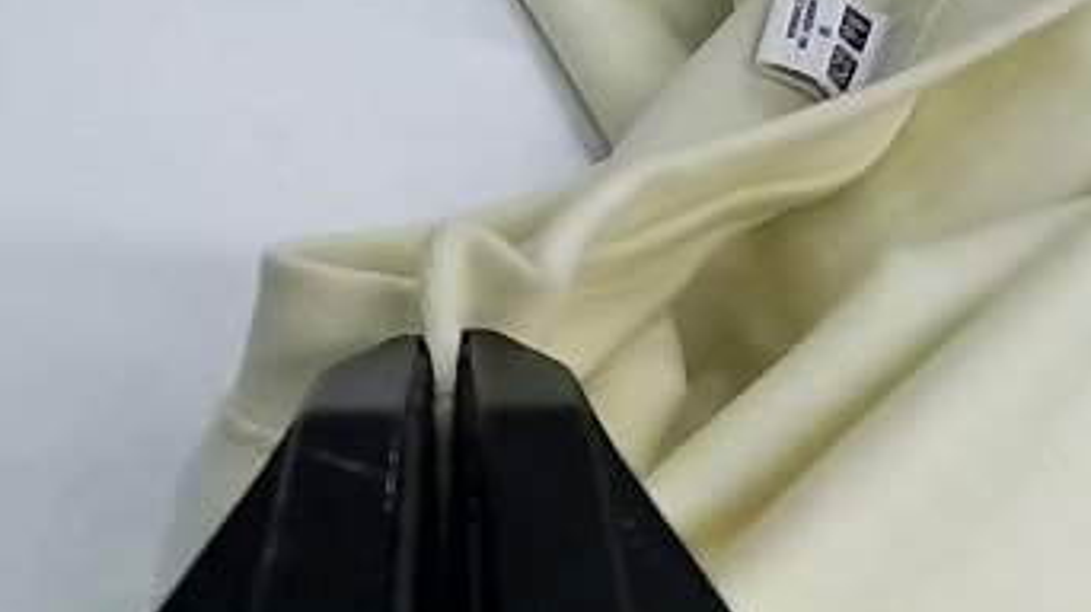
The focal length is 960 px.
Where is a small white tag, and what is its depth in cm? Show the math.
Location: (821, 36)
Opposite edges: (769, 11), (874, 64)
Size in pixels = √((874 − 769)² + (64 − 11)²) = 118 px
Actual size ≈ 1.7 cm
Depth = focal length × actual size / size in pixels = 960 × 1.7 / 118 = 13.8 cm
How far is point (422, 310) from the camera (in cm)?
10.3
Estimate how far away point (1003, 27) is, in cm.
13.9
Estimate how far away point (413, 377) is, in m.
0.087
